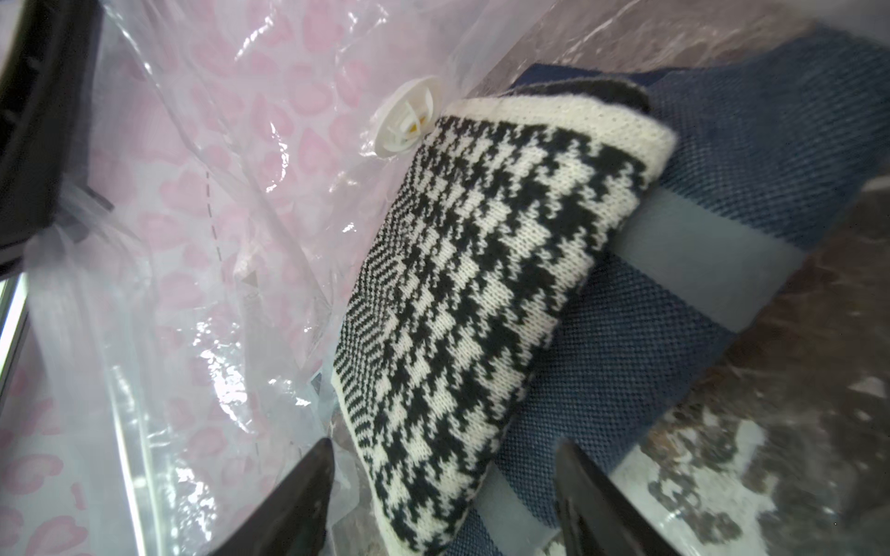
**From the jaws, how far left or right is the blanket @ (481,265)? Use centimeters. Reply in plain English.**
1.7 cm right, more or less.

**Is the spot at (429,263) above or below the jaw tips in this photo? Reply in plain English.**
In the photo, the spot at (429,263) is above the jaw tips.

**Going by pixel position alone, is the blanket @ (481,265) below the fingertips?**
No.

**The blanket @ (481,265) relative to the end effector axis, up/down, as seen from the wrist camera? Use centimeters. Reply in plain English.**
Just 3.1 cm up.

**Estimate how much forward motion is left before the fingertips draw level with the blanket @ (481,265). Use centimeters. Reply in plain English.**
Around 6.3 cm to go.

